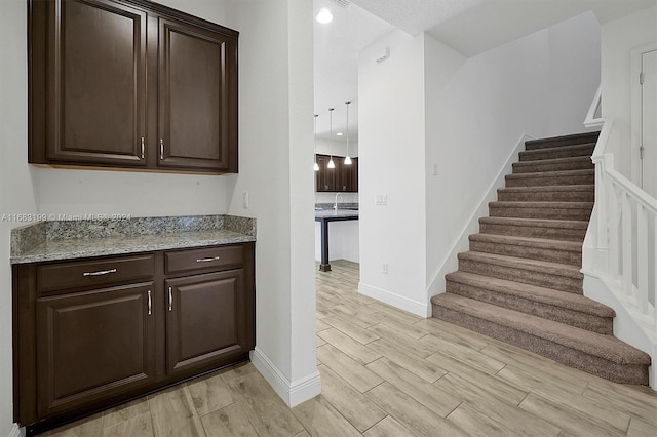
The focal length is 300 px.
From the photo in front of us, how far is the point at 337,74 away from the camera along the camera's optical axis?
4242mm

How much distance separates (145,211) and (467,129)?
340 cm

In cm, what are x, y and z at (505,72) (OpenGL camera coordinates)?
(247, 204, -416)

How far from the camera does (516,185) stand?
412 cm

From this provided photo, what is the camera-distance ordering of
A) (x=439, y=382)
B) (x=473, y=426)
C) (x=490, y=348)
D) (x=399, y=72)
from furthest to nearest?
1. (x=399, y=72)
2. (x=490, y=348)
3. (x=439, y=382)
4. (x=473, y=426)

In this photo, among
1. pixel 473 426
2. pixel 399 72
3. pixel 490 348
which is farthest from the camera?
pixel 399 72

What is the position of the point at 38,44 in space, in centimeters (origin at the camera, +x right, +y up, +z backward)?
(-159, 95, -163)

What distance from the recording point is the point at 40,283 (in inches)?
57.0

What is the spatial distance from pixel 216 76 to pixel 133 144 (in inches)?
30.0

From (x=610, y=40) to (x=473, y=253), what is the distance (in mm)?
2391

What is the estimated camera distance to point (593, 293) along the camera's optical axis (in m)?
2.36

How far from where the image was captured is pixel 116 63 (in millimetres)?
1847

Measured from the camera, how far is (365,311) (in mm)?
3137

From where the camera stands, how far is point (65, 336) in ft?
4.98

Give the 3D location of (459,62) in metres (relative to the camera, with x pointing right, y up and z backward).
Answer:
(1.46, 1.75, -3.32)

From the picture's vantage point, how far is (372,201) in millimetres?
3549

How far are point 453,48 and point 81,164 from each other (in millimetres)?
3511

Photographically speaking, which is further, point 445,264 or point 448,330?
point 445,264

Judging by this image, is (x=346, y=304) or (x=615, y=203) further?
(x=346, y=304)

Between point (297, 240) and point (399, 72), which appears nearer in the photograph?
point (297, 240)

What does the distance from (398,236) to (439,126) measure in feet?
4.01

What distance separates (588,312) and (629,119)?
6.12ft

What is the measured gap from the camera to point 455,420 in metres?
1.58
